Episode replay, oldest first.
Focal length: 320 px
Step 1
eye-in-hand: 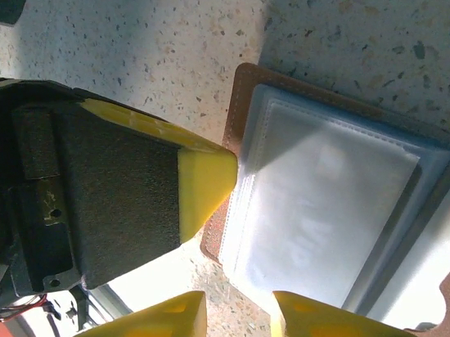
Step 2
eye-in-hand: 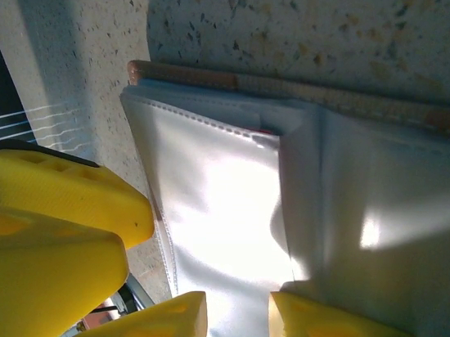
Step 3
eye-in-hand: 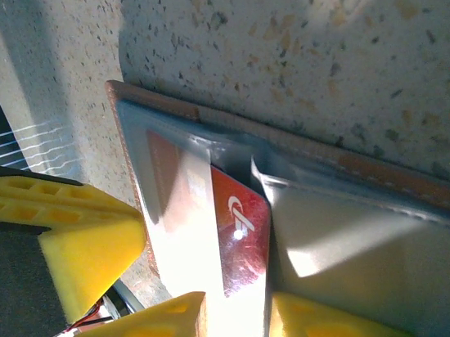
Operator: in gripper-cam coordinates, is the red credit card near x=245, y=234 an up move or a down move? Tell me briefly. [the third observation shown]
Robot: Up from the camera's view.
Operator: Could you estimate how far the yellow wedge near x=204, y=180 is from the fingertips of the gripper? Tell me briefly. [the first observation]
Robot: Around 4.3 cm to the yellow wedge near x=204, y=180.
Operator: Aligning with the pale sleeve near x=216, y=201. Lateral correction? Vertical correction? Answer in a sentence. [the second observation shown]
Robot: Translate 0.7 cm to the left and 2.6 cm up.
